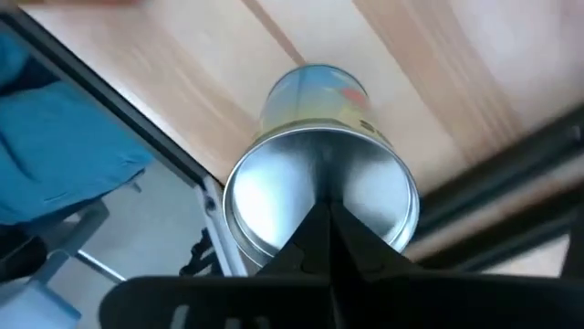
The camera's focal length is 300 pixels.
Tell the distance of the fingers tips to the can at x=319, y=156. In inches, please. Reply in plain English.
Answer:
The gap from the gripper tips to the can at x=319, y=156 is around 0.9 in.
